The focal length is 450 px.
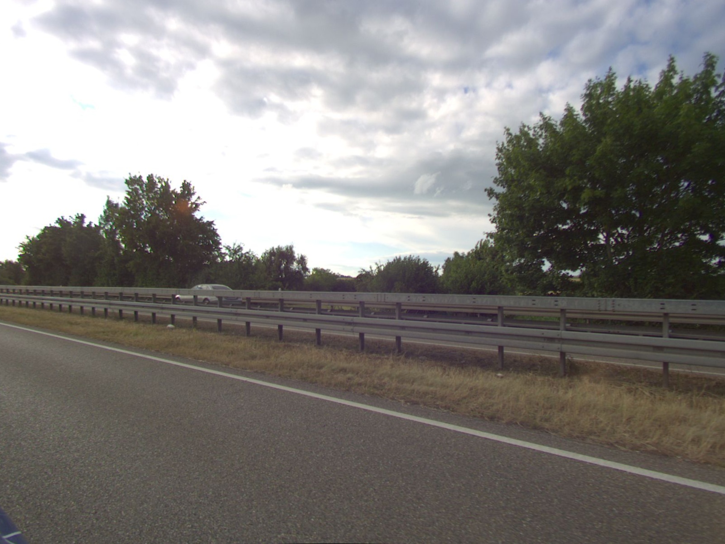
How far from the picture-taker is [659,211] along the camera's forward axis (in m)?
18.2

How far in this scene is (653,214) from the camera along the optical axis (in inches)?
694

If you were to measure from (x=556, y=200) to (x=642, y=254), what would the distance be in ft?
12.2

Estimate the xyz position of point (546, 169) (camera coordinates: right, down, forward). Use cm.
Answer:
(680, -371, 1727)

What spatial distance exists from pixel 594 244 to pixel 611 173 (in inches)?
224

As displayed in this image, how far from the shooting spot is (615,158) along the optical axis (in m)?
14.6

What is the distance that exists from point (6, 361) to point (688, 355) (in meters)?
10.8

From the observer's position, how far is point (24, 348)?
30.5 ft

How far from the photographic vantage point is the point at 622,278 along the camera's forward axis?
58.1 feet

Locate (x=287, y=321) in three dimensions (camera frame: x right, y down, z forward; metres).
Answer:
(-1.78, 1.14, 10.59)

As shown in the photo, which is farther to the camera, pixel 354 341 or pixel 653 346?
pixel 354 341

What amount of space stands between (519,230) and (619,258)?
3766mm

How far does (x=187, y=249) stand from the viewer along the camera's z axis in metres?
34.8

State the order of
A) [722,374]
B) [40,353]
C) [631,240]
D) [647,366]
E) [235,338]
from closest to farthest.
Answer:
[722,374]
[647,366]
[40,353]
[235,338]
[631,240]

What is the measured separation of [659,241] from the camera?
18140 mm

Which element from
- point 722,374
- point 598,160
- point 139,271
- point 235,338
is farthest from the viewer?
point 139,271

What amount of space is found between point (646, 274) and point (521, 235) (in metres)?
4.53

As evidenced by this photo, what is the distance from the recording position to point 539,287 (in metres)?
20.3

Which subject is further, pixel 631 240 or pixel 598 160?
pixel 631 240

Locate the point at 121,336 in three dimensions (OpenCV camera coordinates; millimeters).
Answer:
(-6413, 1650, 11606)

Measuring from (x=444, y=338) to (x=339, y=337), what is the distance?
4287 mm

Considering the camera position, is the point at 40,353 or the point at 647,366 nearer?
the point at 647,366

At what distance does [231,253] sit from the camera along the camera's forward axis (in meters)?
34.0
